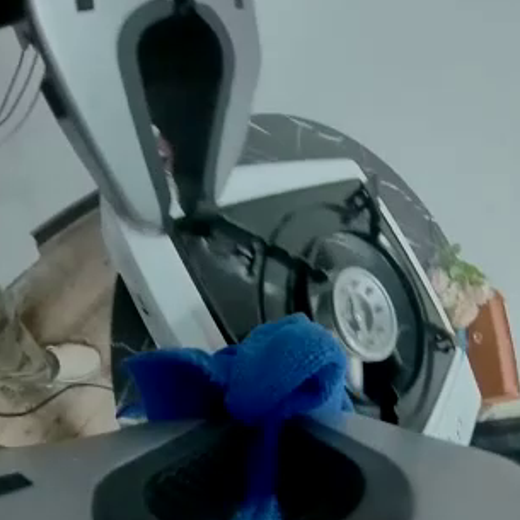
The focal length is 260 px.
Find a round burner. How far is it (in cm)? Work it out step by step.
Position in the image: (364, 314)
Edge pixels: (352, 267), (376, 360)
Apparent size = sqrt((376 - 352)^2 + (360 - 267)^2) = 96 px
True size ≈ 6.7 cm
Depth = focal length * true size / apparent size = 260 * 6.7 / 96 = 18.1 cm
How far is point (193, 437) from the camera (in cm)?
7.2
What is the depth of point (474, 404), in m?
0.226
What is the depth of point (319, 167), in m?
0.208
